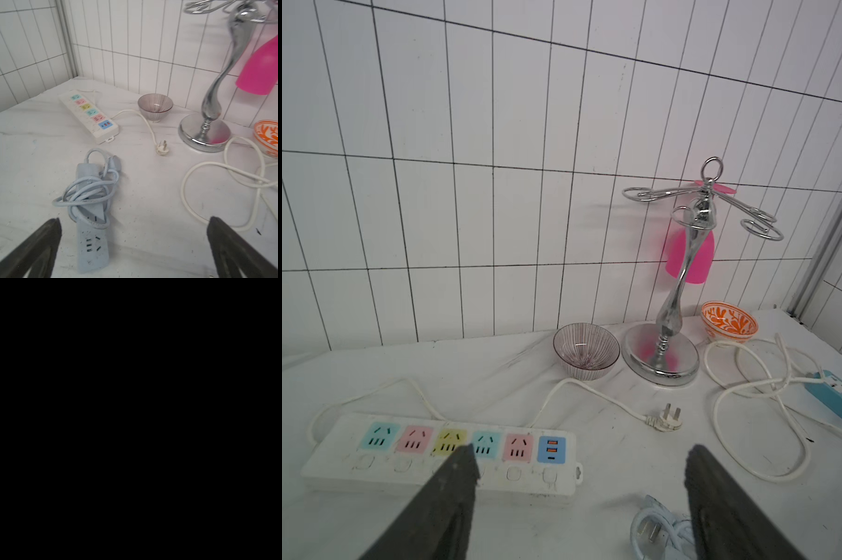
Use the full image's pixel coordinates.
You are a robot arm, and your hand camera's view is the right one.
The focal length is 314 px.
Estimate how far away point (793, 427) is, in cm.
50.2
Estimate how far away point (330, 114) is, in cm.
38.9
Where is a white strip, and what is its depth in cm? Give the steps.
Pixel: (342, 460)
Edge pixels: (315, 449), (578, 461)
Size in pixels = √((578 - 315)² + (461 - 449)²) = 263 px
Actual size ≈ 29.6 cm
Distance = focal length · actual size / size in pixels = 314 · 29.6 / 263 = 35.3 cm
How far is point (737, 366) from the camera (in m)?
0.61
